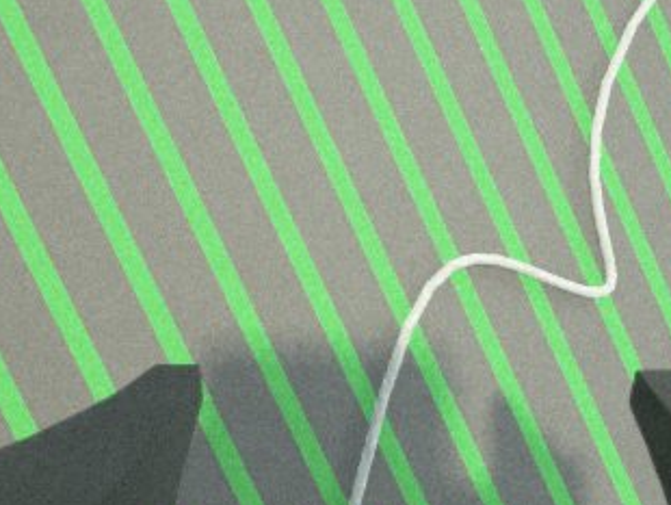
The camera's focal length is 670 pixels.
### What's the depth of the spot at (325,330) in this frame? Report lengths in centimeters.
22.9

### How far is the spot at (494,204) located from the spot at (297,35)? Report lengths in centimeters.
9.3

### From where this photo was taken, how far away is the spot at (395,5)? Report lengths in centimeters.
23.6

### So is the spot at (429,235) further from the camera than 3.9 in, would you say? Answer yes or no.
yes

